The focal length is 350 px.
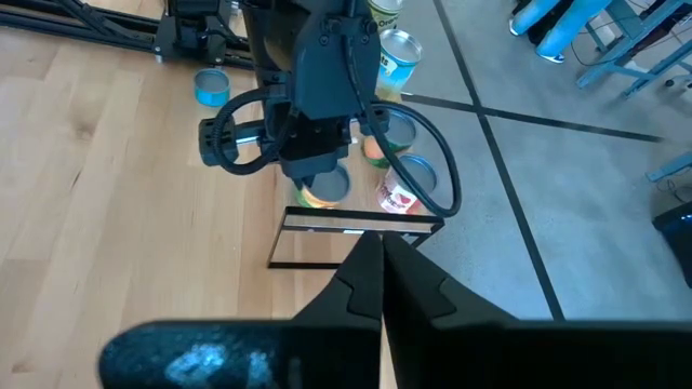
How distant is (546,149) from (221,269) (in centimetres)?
246.6

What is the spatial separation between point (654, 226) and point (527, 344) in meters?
3.059

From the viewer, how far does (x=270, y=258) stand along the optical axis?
1.678 feet

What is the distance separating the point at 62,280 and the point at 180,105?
0.335 m

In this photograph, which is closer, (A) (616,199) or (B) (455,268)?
(B) (455,268)

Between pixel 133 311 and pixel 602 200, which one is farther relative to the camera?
pixel 602 200

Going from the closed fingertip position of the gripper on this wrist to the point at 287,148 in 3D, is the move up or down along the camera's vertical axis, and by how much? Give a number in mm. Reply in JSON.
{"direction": "up", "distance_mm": 54}

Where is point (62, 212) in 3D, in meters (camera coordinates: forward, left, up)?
(0.477, 0.390, -0.028)

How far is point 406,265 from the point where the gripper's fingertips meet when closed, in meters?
0.029

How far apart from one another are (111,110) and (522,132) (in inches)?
96.42

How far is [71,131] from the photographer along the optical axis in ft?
1.768

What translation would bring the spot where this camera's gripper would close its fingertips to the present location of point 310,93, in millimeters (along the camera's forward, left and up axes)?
(103, 30, 79)

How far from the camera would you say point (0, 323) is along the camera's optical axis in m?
0.399

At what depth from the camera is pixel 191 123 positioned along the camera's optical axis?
0.613 meters

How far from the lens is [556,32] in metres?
2.832

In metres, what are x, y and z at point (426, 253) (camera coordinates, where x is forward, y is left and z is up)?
(1.645, -0.398, -0.290)

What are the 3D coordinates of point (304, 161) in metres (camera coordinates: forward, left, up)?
(0.288, 0.032, 0.025)

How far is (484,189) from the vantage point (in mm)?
1984

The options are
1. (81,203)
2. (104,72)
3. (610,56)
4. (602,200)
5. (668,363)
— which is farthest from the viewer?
(610,56)

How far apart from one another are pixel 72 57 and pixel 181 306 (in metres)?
0.493

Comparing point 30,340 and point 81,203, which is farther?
point 81,203

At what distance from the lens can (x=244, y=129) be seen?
32.4cm

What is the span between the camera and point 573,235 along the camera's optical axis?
201.2 cm

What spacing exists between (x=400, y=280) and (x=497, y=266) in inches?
73.15

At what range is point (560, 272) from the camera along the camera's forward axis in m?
1.835

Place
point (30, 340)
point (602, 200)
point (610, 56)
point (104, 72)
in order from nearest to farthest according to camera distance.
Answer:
point (30, 340) → point (104, 72) → point (602, 200) → point (610, 56)

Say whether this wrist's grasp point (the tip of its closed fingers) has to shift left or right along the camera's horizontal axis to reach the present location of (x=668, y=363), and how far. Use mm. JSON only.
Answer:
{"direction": "right", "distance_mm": 21}
